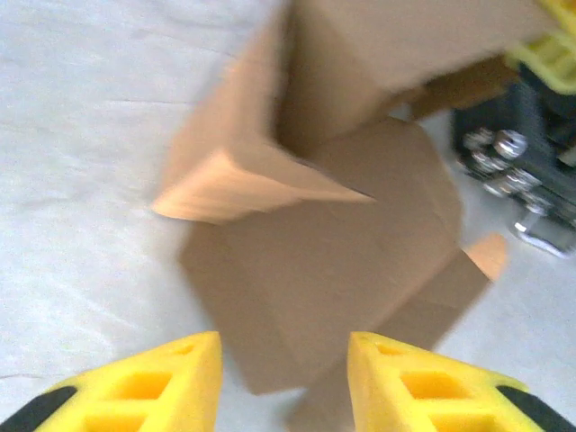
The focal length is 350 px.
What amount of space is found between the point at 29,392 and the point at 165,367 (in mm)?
145

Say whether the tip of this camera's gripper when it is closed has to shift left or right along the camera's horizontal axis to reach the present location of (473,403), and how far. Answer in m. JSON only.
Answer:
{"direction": "right", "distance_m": 0.031}

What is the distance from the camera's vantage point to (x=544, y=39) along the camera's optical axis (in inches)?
6.51

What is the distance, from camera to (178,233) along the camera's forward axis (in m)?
0.21

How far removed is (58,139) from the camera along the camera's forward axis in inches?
7.60

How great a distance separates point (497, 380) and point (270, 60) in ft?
0.31

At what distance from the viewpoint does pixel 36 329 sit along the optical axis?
0.17 metres

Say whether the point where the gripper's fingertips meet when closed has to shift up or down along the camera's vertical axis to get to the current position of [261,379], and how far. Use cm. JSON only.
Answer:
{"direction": "down", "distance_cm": 6.5}

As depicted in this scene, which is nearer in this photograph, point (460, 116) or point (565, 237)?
point (460, 116)

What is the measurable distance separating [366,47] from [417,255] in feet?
0.78

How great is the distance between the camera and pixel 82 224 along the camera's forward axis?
0.19 meters

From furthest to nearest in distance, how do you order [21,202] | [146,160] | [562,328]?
[562,328] → [146,160] → [21,202]

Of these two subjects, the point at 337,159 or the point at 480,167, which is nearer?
the point at 337,159

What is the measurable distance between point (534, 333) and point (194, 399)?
40.1 cm

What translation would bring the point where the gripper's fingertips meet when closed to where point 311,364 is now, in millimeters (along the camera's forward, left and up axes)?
(142, -19, -64)

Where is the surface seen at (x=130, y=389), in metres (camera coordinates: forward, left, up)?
(0.072, 0.031, -0.035)

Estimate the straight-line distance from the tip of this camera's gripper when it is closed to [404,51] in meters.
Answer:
0.09

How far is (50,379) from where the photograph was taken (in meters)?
0.17

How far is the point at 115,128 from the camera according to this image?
0.21 m

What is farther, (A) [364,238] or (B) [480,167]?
(B) [480,167]

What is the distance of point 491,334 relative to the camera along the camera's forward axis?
0.32 meters

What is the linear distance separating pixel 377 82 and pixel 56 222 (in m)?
0.18

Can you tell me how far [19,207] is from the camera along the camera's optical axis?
7.03 inches

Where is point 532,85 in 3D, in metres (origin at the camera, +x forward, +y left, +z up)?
(0.180, -0.129, 0.068)

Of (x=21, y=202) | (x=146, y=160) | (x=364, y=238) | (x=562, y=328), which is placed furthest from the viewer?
(x=562, y=328)

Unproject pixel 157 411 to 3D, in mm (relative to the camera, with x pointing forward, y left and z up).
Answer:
(57, 21, -32)

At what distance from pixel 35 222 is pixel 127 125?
2.92 inches
